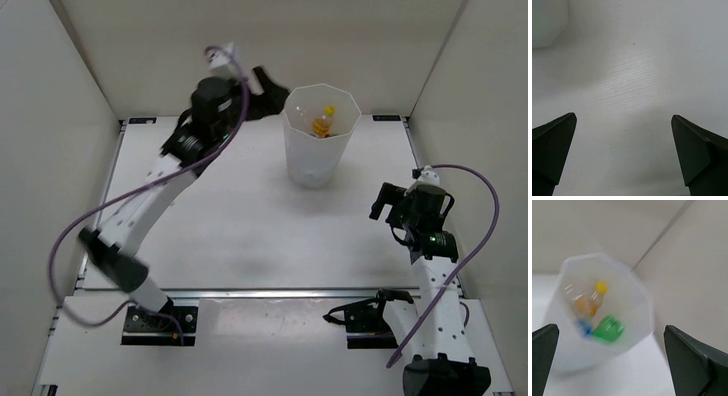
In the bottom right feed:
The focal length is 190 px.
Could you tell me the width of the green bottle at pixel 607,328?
Close to 6.0 cm.
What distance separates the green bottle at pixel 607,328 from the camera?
It's 49.4 cm away.
